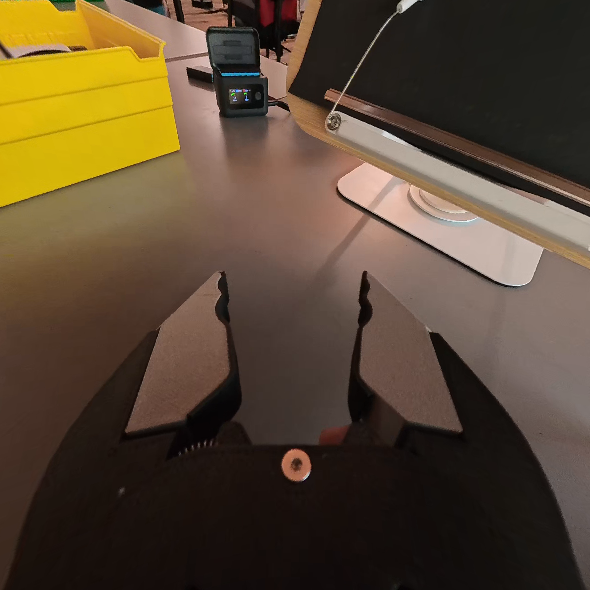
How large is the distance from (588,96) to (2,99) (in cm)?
40.2

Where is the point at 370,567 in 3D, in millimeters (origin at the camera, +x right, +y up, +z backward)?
(12, -42, -38)

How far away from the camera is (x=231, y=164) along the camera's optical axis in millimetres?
317

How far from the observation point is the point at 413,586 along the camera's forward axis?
36mm

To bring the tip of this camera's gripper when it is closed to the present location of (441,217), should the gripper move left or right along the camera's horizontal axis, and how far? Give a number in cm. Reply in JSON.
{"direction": "right", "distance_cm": 16.3}

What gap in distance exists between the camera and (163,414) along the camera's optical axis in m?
0.063

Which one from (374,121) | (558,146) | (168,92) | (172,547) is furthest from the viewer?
(168,92)

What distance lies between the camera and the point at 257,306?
0.665 feet

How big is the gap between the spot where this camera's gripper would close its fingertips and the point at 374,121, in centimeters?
14.2

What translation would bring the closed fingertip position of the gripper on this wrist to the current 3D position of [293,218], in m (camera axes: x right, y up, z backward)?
(-0.001, 0.069, -0.115)

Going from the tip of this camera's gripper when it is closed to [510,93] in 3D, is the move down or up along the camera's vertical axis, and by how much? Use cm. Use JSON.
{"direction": "up", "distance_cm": 11.1}

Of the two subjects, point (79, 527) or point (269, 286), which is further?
point (269, 286)

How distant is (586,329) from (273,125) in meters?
0.446

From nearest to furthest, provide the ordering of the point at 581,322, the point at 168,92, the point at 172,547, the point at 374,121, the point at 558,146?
1. the point at 172,547
2. the point at 558,146
3. the point at 374,121
4. the point at 581,322
5. the point at 168,92

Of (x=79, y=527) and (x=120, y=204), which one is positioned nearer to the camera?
(x=79, y=527)

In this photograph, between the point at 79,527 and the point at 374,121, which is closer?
the point at 79,527

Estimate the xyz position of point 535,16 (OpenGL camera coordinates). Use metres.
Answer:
(0.138, 0.160, -0.142)

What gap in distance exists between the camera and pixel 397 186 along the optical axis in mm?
313

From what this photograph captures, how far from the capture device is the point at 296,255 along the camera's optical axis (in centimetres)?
23.8

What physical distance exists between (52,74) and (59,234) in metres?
0.130

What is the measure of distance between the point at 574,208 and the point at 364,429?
0.198 metres

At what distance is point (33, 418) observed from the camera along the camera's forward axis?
0.483 feet

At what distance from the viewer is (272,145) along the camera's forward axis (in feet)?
1.157

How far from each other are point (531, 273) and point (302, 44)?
29.8cm

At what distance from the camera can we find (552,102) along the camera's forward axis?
14.6 cm

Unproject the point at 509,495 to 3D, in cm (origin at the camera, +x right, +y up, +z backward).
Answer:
(4.3, -4.0, -4.9)

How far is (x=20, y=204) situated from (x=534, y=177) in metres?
0.433
